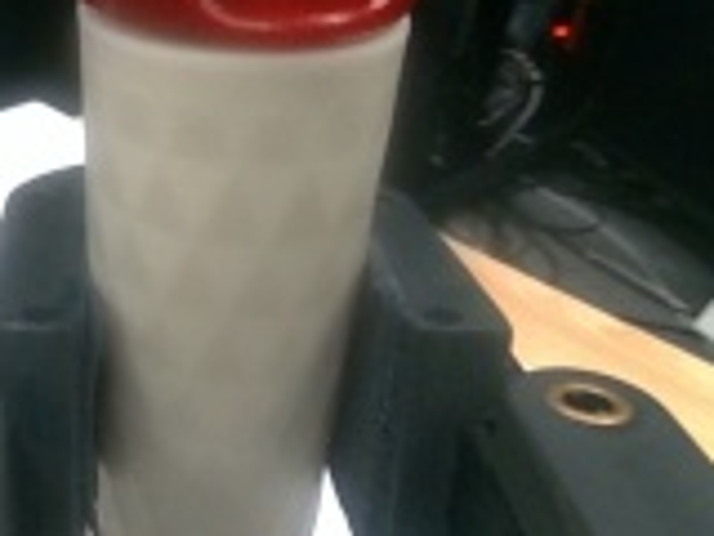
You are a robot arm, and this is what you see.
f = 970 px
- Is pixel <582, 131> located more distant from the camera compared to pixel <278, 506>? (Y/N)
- Y
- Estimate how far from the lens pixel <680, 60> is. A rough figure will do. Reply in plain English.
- It's 1.84 m away.
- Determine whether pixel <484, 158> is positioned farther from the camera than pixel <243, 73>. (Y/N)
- Y
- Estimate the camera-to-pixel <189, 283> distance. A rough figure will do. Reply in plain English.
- It's about 0.08 m away.
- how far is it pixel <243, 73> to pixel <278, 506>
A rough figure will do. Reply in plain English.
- Close to 0.04 m.
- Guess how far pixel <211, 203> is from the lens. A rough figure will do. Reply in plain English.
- Depth: 0.07 m.
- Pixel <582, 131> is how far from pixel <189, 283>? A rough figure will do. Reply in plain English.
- ~2.06 m
